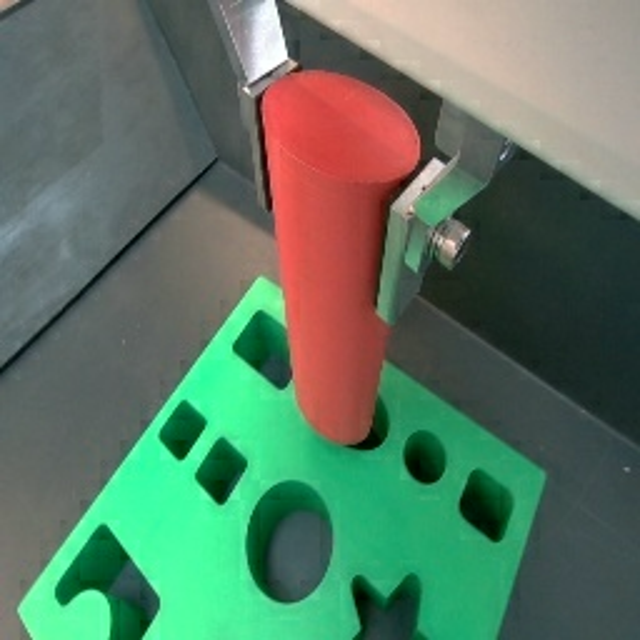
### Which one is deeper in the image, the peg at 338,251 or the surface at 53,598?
the surface at 53,598

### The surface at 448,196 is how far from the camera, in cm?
Looks like 10.5cm.

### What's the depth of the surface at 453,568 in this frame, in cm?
The camera is 21.4cm from the surface at 453,568.

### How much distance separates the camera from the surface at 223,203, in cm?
45.0cm from the camera.

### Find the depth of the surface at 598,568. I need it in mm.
Close to 249mm.

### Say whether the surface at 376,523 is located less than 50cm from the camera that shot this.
yes

